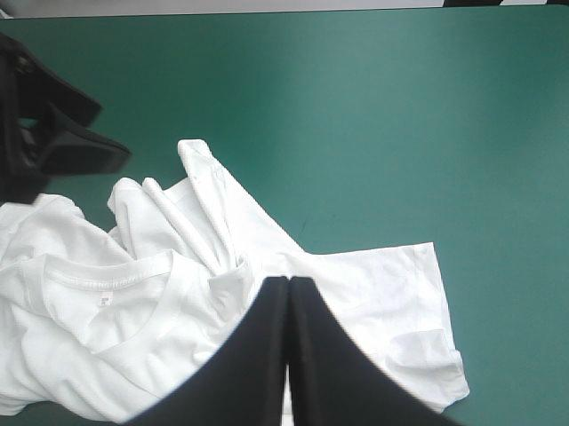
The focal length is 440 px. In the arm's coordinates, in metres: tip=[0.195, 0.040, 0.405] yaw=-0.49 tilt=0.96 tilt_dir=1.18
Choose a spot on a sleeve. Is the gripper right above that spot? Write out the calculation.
Sleeve: at (400, 302)
Going straight down, the gripper lands: below the image
Offset right in the image ~ 0.075 m
Offset up in the image ~ 0.116 m
Image right, in the arm's axes = (cos(yaw), sin(yaw)) = (cos(-0.49), sin(-0.49)) = (0.882, -0.471)
Image up, in the arm's axes = (-sin(yaw), cos(yaw)) = (0.471, 0.882)
Move = offset right * image right + offset up * image up = 0.075 * (0.882, -0.471) + 0.116 * (0.471, 0.882) = (0.121, 0.067) m
New position = tip + move = (0.195, 0.040) + (0.121, 0.067) = (0.316, 0.107) m
Distance to move = sqrt(0.121**2 + 0.067**2) = 0.138 m
Lined up (within 0.02 m)? 0.138 >= 0.02, so no
